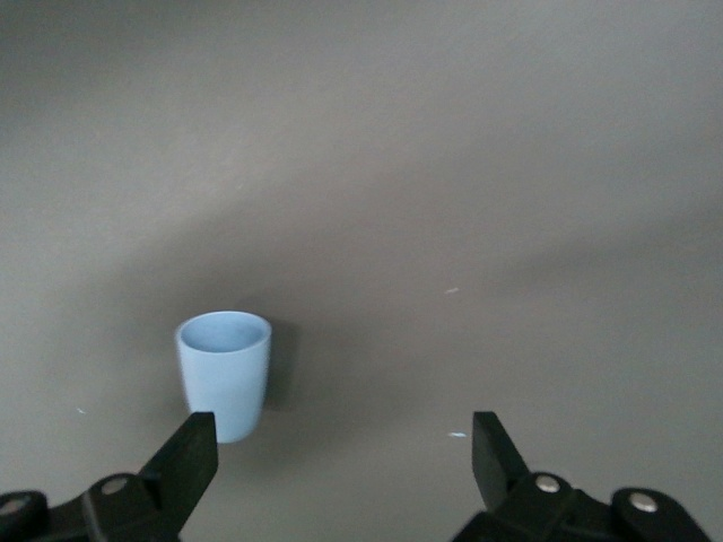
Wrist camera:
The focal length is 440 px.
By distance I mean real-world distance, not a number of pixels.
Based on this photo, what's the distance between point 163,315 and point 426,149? Just about 29.5 centimeters.
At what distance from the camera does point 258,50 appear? Around 35.6 centimeters.
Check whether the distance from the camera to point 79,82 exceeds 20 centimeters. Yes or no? yes
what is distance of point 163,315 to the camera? Its depth is about 42.7 centimeters.
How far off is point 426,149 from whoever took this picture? Roughly 36.2 centimeters from the viewpoint.
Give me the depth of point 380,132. Its depth is about 36.3 centimeters.
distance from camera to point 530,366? The camera is 40.1 centimeters from point 530,366.
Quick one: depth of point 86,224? The depth is 40.9 centimeters.
